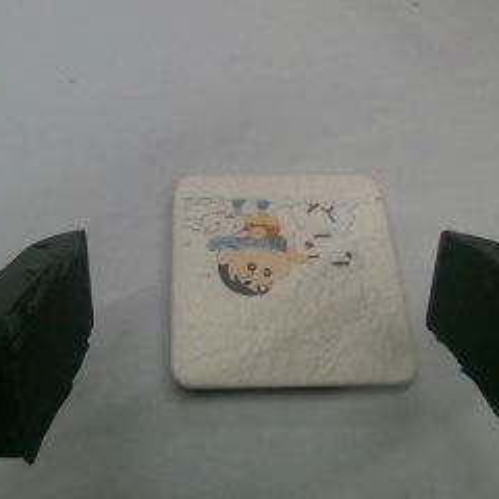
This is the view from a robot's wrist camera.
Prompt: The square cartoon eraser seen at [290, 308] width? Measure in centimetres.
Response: 5.8 centimetres

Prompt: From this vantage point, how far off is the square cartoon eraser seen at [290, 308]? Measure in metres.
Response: 0.111 metres

